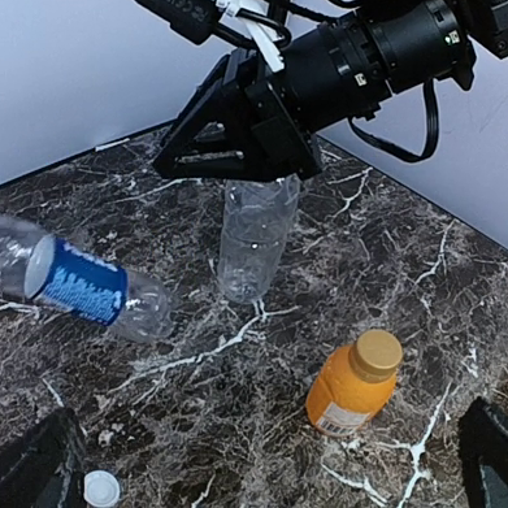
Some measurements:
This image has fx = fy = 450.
end effector centering move for the white cap at (101, 489): Left: 132 millimeters, then down: 242 millimeters
the white cap at (101, 489) forward offset from the jaw tips along the gripper's axis: 106 millimeters
